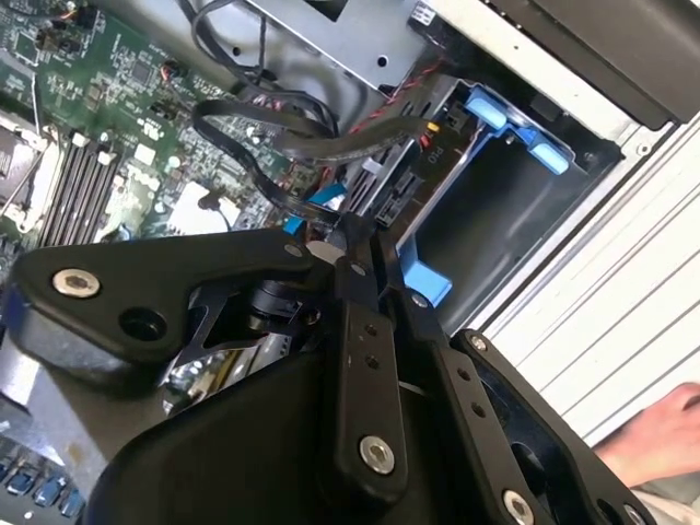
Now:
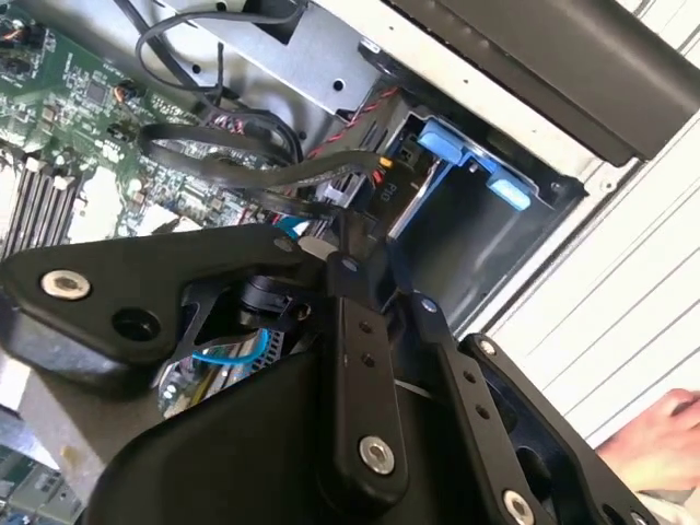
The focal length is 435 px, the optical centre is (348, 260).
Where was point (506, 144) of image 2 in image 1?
[549, 109]
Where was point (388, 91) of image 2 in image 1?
[430, 67]
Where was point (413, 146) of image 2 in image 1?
[459, 112]
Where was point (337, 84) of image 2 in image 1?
[381, 61]
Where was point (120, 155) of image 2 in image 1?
[160, 133]
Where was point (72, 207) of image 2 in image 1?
[112, 183]
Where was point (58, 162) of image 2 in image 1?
[102, 138]
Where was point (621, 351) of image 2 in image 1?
[638, 337]
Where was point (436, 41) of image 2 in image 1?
[491, 8]
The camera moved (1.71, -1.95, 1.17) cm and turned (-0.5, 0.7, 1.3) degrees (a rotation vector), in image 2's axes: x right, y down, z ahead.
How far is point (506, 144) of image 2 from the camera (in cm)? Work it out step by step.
Match in image 1: (549, 109)
Lens distortion: small
Corrected for the turn = (549, 109) rotated by (0.5, -0.7, -1.3) degrees = (540, 101)
Shift in y = 101 - 144 = -43 px
Pixels from centre = 101 - 260 = -159 px
Depth = (focal length · move down - pixels from centre · move ahead) / shift = (435 · (-1.95) - (-159) · 1.17) / (-43) = (-848.25 - (-186.03)) / (-43) = -662.22 / (-43) = 15.4 cm
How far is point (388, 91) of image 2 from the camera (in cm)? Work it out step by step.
Match in image 1: (430, 67)
Lens distortion: small
Corrected for the turn = (430, 67) rotated by (0.5, -0.7, -1.3) degrees = (420, 61)
Shift in x = 420 - 388 = 32 px
Pixels from centre = 420 - 348 = 72 px
Depth = (focal length · move right - pixels from centre · move ahead) / shift = (435 · 1.71 - 72 · 1.17) / 32 = (743.85 - 84.24) / 32 = 659.61 / 32 = 20.6 cm
